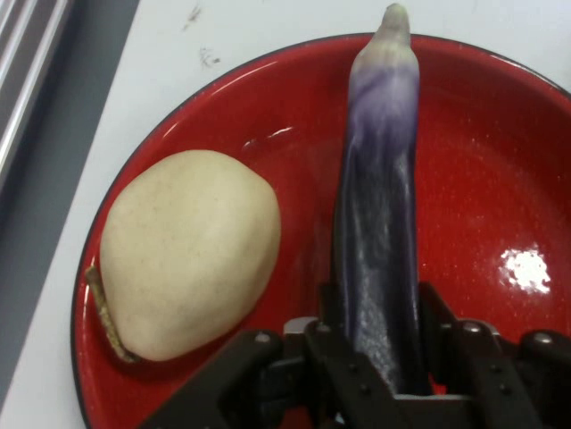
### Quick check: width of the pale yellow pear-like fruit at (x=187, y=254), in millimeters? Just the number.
84

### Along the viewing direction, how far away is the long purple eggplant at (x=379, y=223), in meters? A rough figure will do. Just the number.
0.17

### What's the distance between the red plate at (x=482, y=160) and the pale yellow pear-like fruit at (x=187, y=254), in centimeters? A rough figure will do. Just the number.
15

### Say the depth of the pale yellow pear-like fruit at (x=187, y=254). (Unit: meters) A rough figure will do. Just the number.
0.20

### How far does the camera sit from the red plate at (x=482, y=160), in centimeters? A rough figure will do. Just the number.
26

